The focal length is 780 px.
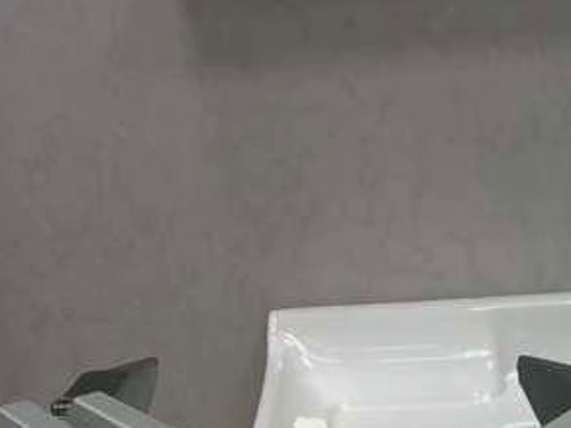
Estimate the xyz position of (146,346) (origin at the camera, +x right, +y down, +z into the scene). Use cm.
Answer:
(-13.8, 13.2, 77.4)

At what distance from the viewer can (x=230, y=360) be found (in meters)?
0.77

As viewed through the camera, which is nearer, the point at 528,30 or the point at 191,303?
the point at 528,30

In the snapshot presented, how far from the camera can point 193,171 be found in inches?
28.96

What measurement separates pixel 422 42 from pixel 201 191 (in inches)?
9.82

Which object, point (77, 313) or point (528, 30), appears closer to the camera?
point (528, 30)

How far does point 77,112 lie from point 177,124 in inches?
3.81

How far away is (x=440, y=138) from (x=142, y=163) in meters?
0.28

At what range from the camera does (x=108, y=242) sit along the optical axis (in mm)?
757

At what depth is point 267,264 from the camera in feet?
2.46

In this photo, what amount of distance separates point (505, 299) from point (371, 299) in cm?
12.6

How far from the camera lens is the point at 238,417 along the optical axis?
78.5cm

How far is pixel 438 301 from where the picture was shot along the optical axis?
74.2cm

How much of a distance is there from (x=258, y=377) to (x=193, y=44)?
33.2cm

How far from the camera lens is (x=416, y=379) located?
0.70m

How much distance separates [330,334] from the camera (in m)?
0.72

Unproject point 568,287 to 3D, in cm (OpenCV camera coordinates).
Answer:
(27.1, 7.0, 73.4)

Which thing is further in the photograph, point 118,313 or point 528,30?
point 118,313

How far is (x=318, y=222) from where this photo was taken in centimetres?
73.6

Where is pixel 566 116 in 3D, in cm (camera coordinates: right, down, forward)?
(25.9, -9.0, 70.2)

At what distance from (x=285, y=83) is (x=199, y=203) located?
0.14m
